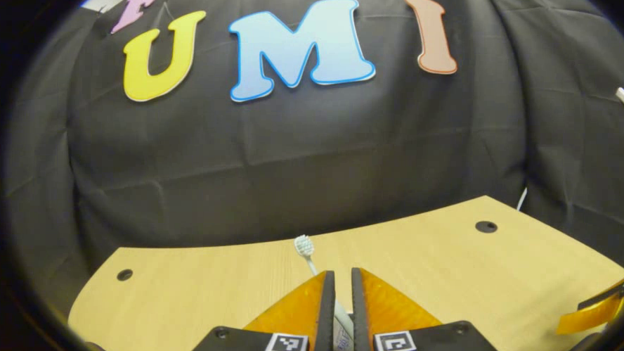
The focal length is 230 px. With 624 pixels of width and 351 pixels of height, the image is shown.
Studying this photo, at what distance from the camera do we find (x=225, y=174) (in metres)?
0.564

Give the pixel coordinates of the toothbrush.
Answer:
[308,252]

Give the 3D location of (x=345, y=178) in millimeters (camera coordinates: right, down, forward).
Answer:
(86, 8, 579)

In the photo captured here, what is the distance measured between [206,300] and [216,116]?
1.562 ft

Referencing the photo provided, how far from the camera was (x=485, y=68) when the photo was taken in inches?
19.09

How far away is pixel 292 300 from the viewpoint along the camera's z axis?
0.099 metres

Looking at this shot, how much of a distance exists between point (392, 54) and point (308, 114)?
0.289m

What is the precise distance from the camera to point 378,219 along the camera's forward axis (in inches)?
23.64

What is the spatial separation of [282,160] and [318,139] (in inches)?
4.21

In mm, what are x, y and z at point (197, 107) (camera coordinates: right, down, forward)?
(-307, -203, 519)

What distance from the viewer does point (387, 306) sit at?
0.279ft

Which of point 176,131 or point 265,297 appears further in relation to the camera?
point 176,131

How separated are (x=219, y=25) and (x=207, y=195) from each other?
54.4 cm

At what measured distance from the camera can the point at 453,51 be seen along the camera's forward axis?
0.475m

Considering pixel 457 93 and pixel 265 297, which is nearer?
pixel 265 297

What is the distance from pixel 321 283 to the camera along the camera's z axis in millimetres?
118

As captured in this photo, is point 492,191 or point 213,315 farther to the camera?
point 492,191

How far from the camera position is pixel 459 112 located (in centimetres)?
52.8
